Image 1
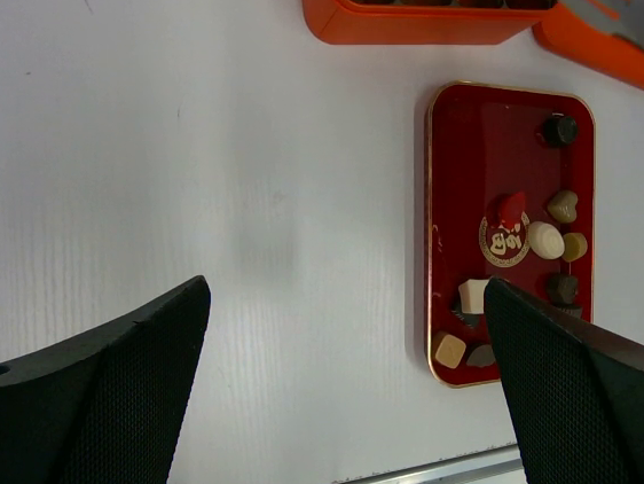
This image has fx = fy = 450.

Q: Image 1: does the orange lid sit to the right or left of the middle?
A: right
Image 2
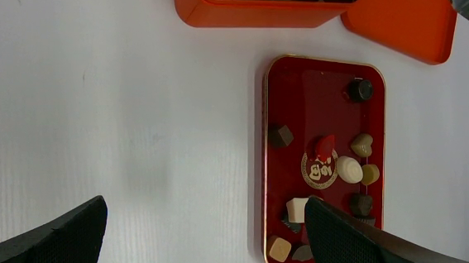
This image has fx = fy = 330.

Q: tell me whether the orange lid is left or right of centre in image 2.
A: right
